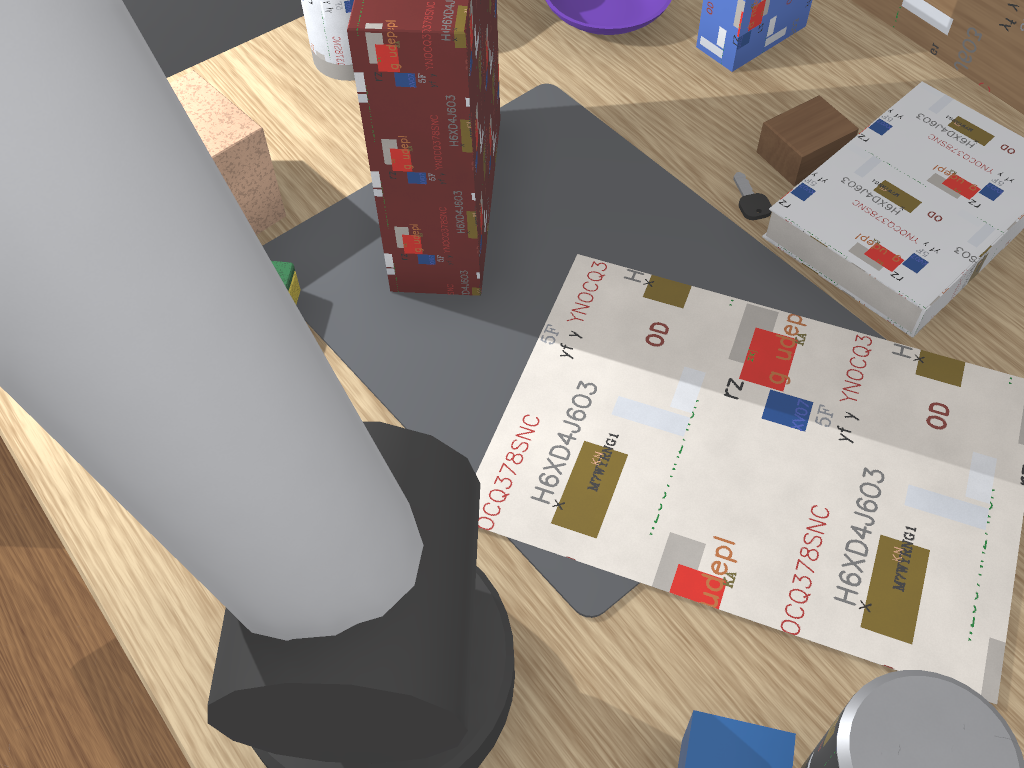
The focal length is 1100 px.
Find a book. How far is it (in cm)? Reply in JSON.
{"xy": [908, 207], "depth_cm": 71.5}
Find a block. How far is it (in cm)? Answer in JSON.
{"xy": [804, 138], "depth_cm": 74.9}
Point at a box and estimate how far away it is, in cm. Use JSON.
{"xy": [429, 134], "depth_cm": 59.7}
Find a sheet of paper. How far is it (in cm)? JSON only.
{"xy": [769, 470], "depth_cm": 63.4}
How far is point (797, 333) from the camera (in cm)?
68.9
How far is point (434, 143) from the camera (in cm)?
60.2
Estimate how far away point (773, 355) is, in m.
0.68
